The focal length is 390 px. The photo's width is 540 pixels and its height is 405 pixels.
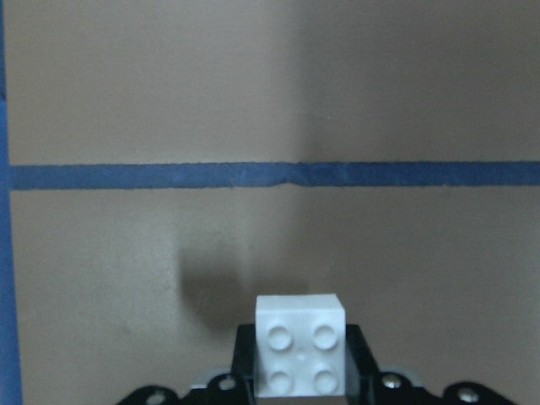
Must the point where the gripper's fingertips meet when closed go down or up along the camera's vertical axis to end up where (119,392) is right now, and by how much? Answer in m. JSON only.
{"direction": "down", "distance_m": 0.025}

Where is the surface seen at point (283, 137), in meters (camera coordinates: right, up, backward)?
(0.005, 0.028, -0.165)

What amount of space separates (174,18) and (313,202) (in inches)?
3.77

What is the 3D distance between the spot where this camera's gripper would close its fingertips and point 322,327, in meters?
0.02

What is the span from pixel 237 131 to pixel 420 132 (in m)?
0.08

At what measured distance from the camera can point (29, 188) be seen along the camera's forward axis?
16.3 cm

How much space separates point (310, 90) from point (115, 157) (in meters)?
0.09

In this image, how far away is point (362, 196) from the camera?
0.548ft

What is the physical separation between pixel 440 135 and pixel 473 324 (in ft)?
0.28

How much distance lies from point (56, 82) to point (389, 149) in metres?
0.14

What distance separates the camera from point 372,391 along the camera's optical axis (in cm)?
10.8

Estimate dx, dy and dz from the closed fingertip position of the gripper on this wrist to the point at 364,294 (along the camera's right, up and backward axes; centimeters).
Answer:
(2.8, 1.8, -1.1)

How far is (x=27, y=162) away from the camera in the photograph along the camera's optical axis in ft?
0.53

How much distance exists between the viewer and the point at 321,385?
0.14 metres

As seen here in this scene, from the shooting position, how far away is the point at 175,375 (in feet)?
0.56

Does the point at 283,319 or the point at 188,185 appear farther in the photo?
the point at 188,185

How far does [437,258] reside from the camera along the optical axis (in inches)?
6.71

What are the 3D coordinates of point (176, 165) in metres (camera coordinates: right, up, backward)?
(-0.040, 0.016, -0.164)

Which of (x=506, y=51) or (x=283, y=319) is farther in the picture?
(x=506, y=51)

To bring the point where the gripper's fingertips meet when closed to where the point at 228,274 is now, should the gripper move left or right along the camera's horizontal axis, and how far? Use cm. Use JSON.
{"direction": "left", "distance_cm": 3.1}

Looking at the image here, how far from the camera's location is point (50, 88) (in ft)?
0.53

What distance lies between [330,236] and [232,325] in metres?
0.06

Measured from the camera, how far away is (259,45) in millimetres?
162

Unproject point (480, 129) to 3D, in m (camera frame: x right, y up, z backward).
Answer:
(0.089, 0.032, -0.167)

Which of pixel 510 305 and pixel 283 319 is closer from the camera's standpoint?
pixel 283 319
